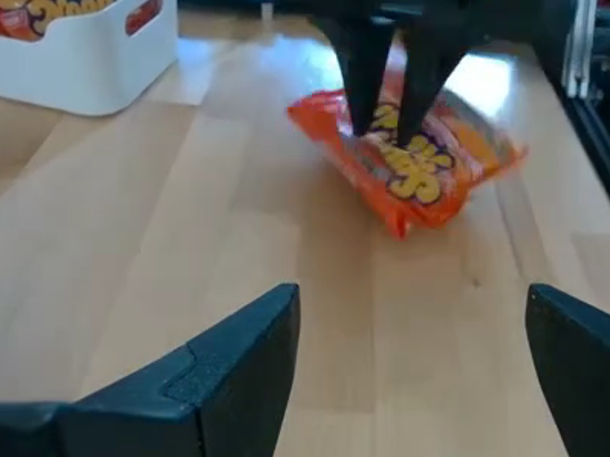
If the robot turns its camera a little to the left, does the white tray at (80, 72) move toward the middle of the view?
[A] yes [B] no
[A]

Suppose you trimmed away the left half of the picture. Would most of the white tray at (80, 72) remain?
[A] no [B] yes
[A]

